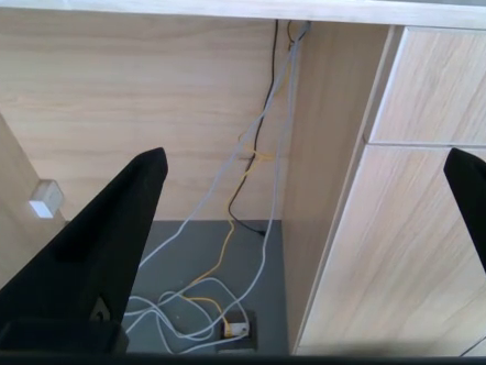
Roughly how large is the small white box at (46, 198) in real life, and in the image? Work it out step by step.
Real span ≈ 11.2 cm
Endpoints: (37, 216), (56, 182)
Apparent span = √((56 − 37)² + (216 − 182)²) = 39 px
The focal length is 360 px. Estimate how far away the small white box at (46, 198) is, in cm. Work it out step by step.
Depth = focal length × real span / apparent span = 360 × 11.2 / 39 = 103.4 cm
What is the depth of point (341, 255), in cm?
58.6
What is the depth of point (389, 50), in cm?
33.1
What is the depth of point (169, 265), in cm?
118.3
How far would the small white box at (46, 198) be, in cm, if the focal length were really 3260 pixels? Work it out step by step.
Depth = focal length × real span / apparent span = 3260 × 11.2 / 39 = 936.2 cm
